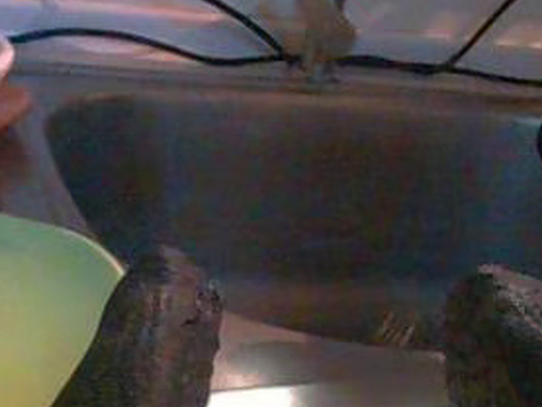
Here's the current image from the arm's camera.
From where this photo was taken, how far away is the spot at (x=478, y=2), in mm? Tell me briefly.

In camera coordinates, the spot at (x=478, y=2) has a depth of 694 millimetres.

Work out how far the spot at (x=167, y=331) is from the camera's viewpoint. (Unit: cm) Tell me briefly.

The depth of the spot at (x=167, y=331) is 8.3 centimetres.

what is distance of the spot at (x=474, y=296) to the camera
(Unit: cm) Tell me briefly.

The spot at (x=474, y=296) appears at a camera distance of 9.2 centimetres.

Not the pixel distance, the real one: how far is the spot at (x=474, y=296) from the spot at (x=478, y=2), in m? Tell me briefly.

As the crow flies, the spot at (x=474, y=296) to the spot at (x=478, y=2) is 0.649 metres.

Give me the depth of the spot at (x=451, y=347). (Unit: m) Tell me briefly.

Measured from the camera, the spot at (x=451, y=347) is 0.098 metres away.

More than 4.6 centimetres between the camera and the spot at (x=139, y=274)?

Yes.

